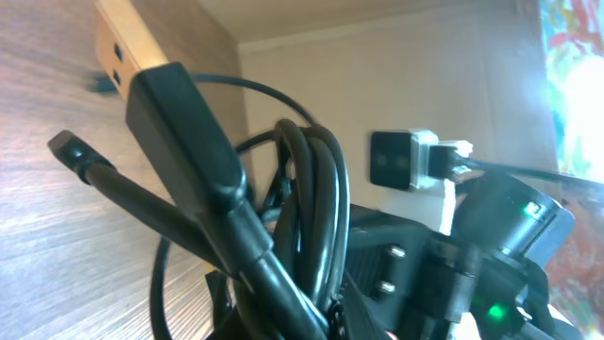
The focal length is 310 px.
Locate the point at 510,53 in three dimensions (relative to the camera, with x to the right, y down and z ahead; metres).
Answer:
(0.521, -0.295, 0.760)

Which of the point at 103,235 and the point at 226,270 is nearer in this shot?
the point at 226,270

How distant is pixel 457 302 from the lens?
0.559ft

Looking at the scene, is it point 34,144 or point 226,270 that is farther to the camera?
point 34,144

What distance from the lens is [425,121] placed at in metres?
0.805

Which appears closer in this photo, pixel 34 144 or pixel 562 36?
pixel 34 144

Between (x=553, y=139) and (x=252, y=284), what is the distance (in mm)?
939

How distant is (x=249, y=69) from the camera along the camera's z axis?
0.865 meters

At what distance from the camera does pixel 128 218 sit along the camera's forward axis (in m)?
0.373

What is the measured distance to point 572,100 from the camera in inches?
80.45

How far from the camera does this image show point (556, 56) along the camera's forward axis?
2.047 metres

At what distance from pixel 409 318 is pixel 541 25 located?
2.920ft

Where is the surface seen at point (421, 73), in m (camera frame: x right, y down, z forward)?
(0.312, -0.256, 0.799)

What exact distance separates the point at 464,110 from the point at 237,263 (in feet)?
2.829

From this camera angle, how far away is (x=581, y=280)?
2.109 metres

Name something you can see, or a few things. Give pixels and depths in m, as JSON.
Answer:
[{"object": "black USB plug", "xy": [179, 108], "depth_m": 0.065}]

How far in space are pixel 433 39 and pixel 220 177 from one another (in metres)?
0.879

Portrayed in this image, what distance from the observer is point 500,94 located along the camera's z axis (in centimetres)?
77.1
